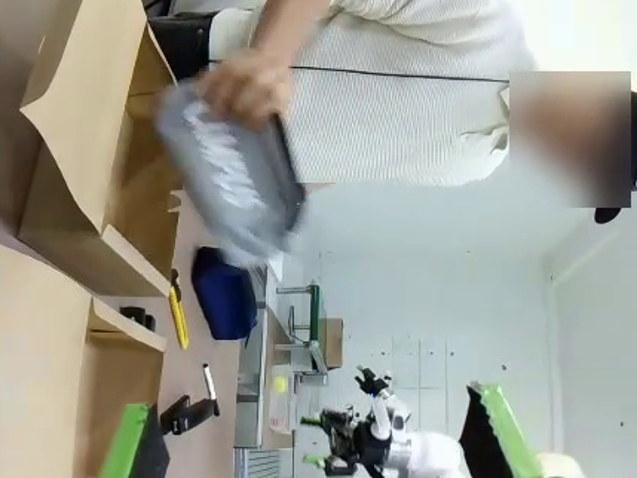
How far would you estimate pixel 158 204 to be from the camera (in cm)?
62.4

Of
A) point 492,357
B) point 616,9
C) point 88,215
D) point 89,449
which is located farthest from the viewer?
point 492,357

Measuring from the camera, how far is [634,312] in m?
3.116

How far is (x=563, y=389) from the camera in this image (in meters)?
4.002

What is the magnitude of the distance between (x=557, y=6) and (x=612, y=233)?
1.698 metres

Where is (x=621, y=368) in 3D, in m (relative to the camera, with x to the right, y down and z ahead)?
(2.077, 0.851, 3.200)

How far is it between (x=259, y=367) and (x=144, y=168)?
1528 mm

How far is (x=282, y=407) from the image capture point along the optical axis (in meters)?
2.295

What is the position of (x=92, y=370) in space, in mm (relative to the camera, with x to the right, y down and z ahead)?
(-251, 145, 551)

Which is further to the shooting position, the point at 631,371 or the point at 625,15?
the point at 631,371

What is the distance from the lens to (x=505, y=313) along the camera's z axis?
4331mm

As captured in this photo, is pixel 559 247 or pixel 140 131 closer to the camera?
pixel 140 131

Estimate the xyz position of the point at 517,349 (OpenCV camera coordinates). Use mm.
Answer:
(1656, 895, 4191)

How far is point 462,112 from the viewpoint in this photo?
855mm

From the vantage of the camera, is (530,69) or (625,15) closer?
(530,69)

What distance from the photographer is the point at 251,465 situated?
1.981m

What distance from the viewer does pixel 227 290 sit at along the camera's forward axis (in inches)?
38.58

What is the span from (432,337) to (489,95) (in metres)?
3.615

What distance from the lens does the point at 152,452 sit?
11.6 centimetres

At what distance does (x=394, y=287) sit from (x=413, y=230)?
0.497 metres

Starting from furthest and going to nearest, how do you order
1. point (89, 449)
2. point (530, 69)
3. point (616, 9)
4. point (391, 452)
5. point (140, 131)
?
point (616, 9) → point (391, 452) → point (530, 69) → point (140, 131) → point (89, 449)

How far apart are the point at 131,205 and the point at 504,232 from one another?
405.9cm

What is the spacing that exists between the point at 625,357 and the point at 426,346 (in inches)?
63.07
